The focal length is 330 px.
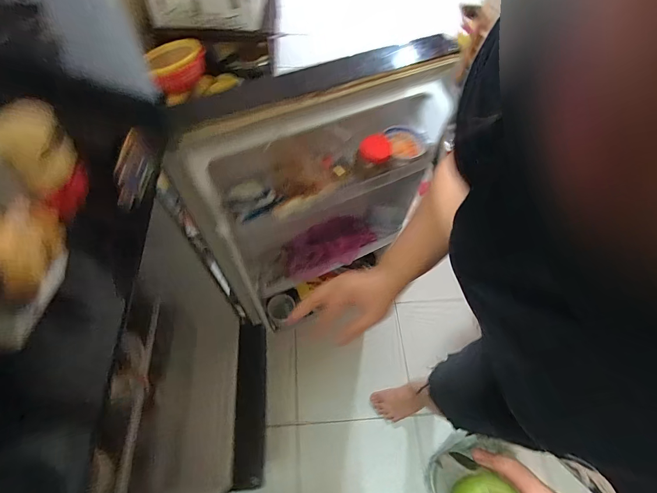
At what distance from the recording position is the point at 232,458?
3.418 ft

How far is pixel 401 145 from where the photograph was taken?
0.628m

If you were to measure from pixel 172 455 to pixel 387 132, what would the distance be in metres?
1.091

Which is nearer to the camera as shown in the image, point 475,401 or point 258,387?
point 475,401

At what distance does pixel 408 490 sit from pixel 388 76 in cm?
122.3

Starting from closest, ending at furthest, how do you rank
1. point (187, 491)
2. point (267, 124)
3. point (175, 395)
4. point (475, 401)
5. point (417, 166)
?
point (267, 124), point (417, 166), point (475, 401), point (187, 491), point (175, 395)

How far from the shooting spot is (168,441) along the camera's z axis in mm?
1001

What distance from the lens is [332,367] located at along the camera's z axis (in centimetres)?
124.6

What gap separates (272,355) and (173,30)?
1.612 m

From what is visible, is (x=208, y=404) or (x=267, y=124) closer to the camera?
(x=267, y=124)

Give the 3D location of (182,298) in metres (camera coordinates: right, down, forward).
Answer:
(-0.511, 0.181, 1.147)

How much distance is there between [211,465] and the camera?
101.4 centimetres

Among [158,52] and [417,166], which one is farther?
[158,52]

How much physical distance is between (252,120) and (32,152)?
30.8 cm

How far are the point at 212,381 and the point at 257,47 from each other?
1933 mm

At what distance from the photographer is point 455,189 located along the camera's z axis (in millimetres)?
430

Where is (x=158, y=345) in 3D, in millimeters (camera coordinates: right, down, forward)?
(-569, 332, 1093)

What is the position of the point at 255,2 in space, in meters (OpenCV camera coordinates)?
(-0.381, -1.274, 1.706)

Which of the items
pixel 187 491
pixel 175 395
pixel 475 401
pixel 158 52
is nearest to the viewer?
pixel 475 401

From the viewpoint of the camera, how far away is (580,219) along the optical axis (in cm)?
28.2

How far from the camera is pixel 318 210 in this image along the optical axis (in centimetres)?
58.0

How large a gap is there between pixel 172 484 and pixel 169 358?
0.361m

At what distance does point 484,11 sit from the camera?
6.284 feet
